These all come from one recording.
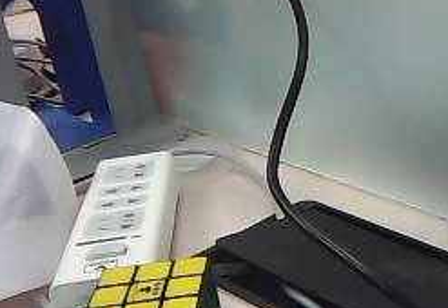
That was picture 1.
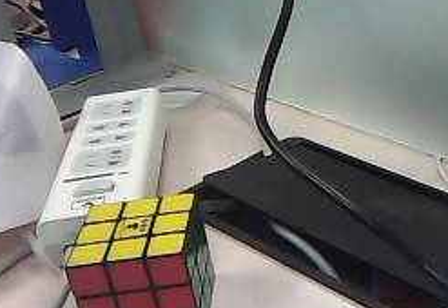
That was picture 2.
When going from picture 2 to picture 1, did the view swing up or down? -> up
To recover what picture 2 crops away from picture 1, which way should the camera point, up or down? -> up
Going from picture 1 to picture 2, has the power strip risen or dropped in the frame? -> risen
